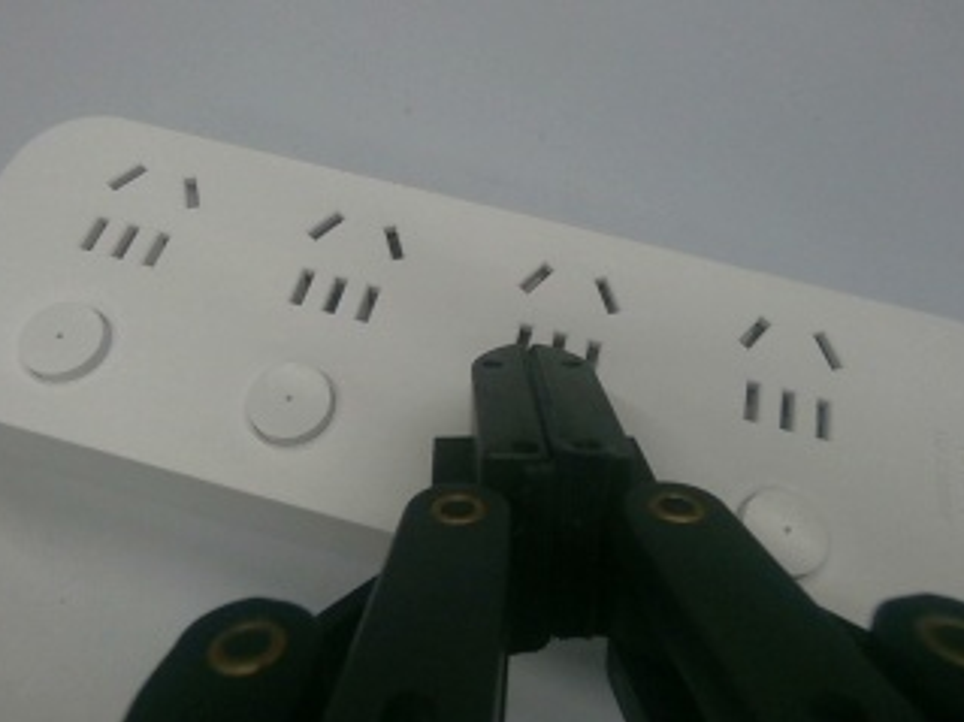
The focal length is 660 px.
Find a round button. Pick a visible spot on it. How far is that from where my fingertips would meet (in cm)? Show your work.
Where the fingertips would meet: at (503, 412), depth ≈ 11.2 cm
Round button: at (64, 342), depth ≈ 11.1 cm
Ahead = object depth − fingertip depth = 11.1 − 11.2 = -0.1 cm
Right of the fingertips ≈ -7.5 cm
Down from the fingertips ≈ -1.2 cm
Total distance = √(ahead² + right² + down²) = √((-0.1)² + (-7.5)² + (-1.2)²) = 7.6 cm
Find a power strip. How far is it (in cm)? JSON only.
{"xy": [210, 309], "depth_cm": 11.7}
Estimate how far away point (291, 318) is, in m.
0.117
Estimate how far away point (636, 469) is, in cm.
8.2
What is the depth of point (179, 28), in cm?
19.0
